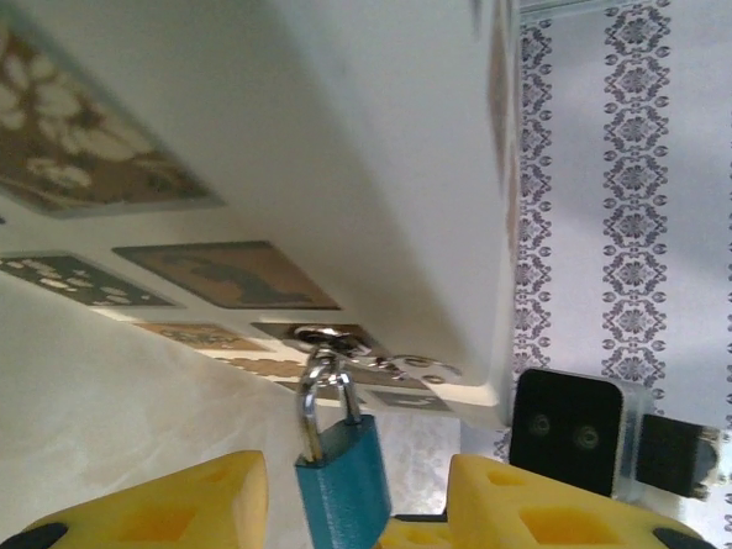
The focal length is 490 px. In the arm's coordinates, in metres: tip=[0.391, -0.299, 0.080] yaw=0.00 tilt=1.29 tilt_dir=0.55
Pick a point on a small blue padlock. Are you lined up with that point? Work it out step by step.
Small blue padlock: pixel (343, 495)
Spot straight below the gripper: (307, 471)
Offset right in the picture ≈ 0.007 m
Offset up in the picture ≈ -0.006 m
Picture right, in the arm's axes = (cos(yaw), sin(yaw)) = (cos(0.00), sin(0.00)) = (1.000, 0.000)
Picture up, in the arm's axes = (-sin(yaw), cos(yaw)) = (0.000, 1.000)
Move = offset right · picture right + offset up · picture up = 0.007 · (1.000, 0.000) + (-0.006) · (0.000, 1.000) = (0.007, -0.006) m
Target = tip + move = (0.391, -0.299) + (0.007, -0.006) = (0.398, -0.305) m
Distance to move = √(0.007² + (-0.006)²) = 0.009 m
Lined up (within 0.02 m)? 0.009 < 0.02, so yes
